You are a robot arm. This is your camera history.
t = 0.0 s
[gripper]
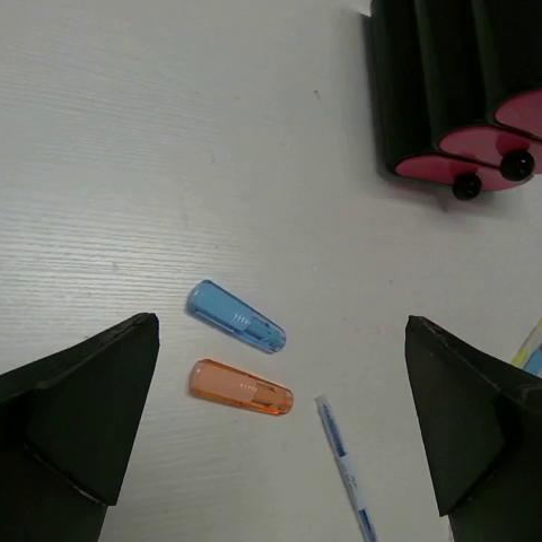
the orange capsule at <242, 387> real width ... 27 mm
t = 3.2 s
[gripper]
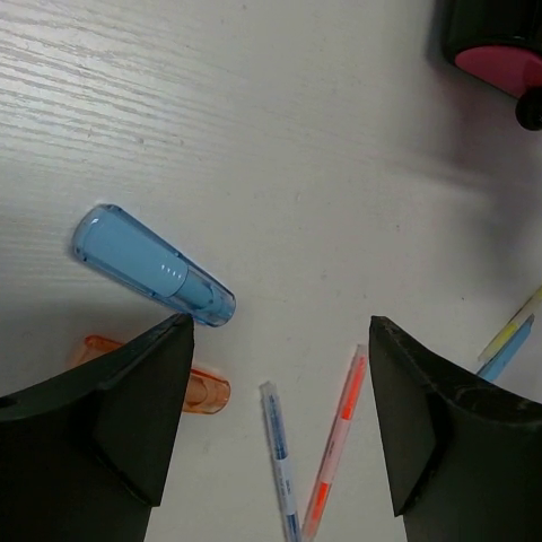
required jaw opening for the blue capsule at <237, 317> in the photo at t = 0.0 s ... 28 mm
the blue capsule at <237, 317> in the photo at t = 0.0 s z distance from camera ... 343 mm
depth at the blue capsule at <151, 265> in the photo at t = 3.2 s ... 197 mm
